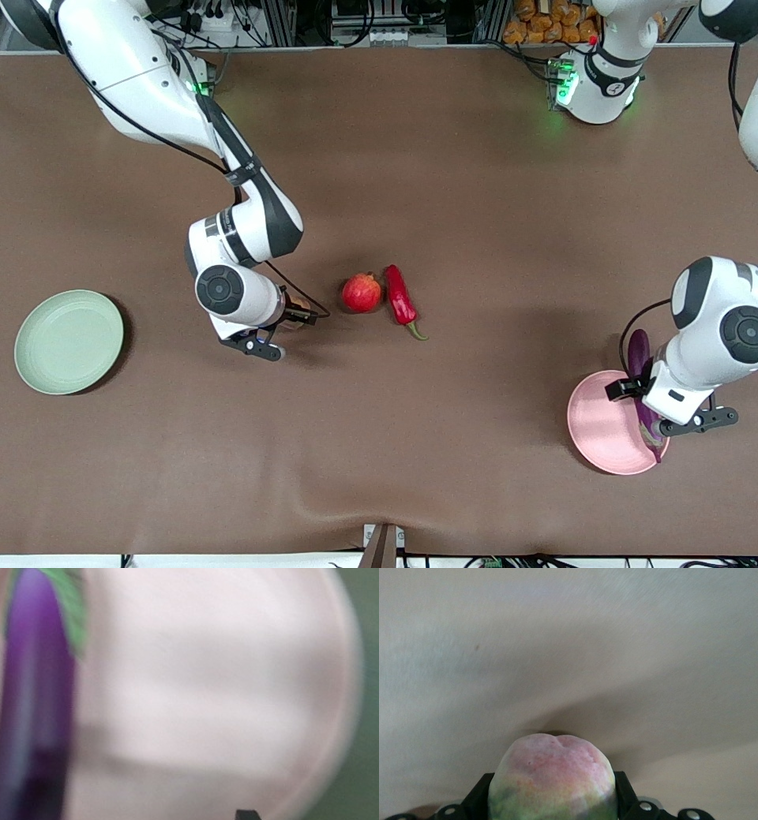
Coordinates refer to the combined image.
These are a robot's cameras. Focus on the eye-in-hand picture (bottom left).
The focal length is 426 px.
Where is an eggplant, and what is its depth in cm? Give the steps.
Position in the image: (34, 745)
Opposite edges: (0, 709), (72, 719)
Size in pixels = √((72 - 0)² + (719 - 709)²) = 73 px
Actual size ≈ 3.3 cm
Distance = focal length × actual size / size in pixels = 426 × 3.3 / 73 = 19.3 cm
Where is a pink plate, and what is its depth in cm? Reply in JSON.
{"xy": [224, 681], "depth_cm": 23.2}
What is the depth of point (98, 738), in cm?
23.7
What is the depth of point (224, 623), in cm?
23.0
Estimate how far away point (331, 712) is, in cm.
21.6
